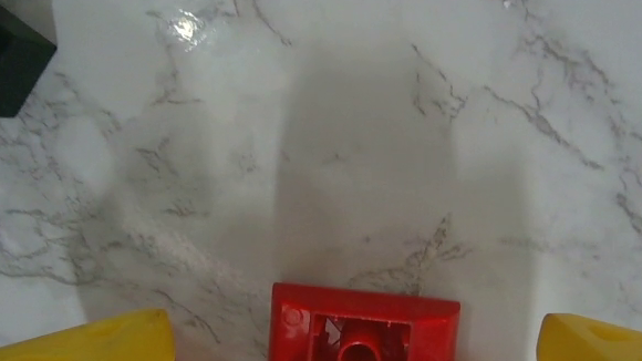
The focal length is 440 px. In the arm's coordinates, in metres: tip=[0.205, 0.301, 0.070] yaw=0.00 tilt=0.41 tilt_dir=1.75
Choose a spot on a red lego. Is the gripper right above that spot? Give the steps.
Red lego: pixel (371, 353)
Where the gripper would land: (369, 265)
Gap right in the image ≈ 0.001 m
Gap up in the image ≈ -0.023 m
Image right, in the arm's axes = (cos(yaw), sin(yaw)) = (cos(0.00), sin(0.00)) = (1.000, 0.000)
Image up, in the arm's axes = (-sin(yaw), cos(yaw)) = (0.000, 1.000)
Move = gap right × image right + gap up × image up = 0.001 × (1.000, 0.000) + (-0.023) × (0.000, 1.000) = (0.001, -0.023) m
Target = tip + move = (0.205, 0.301) + (0.001, -0.023) = (0.206, 0.278) m
Length of the move = √(0.001² + (-0.023)²) = 0.023 m
Lined up (within 0.02 m)? 0.023 ≥ 0.02, so no
